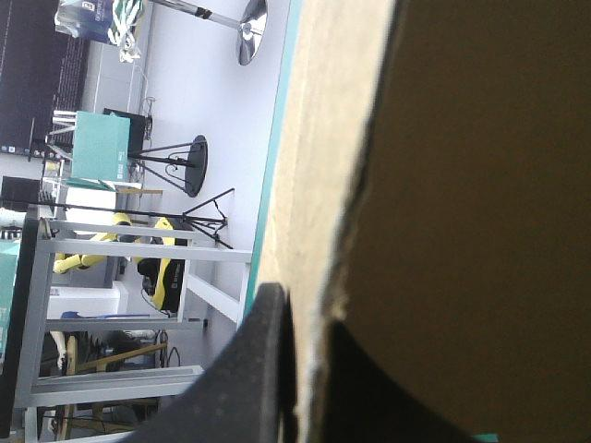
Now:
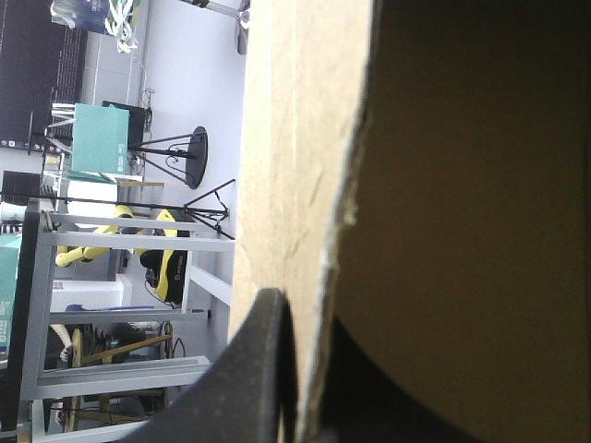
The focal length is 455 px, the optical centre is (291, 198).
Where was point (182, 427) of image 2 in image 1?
on the gripper
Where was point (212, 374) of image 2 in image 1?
on the gripper
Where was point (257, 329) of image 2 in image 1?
on the gripper
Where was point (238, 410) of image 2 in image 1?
on the gripper
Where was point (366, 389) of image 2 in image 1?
on the gripper
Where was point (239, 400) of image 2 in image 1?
on the gripper
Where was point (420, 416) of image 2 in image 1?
on the gripper
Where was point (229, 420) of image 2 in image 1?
on the gripper
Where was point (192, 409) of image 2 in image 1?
on the gripper
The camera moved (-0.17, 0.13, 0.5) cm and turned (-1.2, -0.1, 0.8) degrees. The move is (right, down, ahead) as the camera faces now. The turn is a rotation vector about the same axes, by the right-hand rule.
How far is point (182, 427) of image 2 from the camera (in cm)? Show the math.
Match in image 1: it moves with the camera, so can't triangulate
Depth ≈ 6.0 cm
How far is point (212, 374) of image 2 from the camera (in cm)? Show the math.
Match in image 1: it moves with the camera, so can't triangulate
Depth ≈ 7.7 cm
